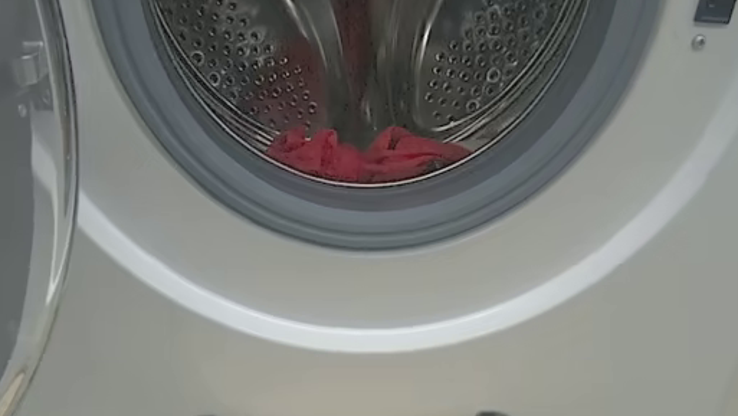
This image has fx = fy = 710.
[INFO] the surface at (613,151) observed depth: 45.7 cm
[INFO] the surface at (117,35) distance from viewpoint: 41.1 cm
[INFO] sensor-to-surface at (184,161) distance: 44.3 cm
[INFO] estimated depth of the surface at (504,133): 48.0 cm
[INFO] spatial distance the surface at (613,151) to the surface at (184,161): 26.5 cm
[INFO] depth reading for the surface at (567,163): 45.7 cm
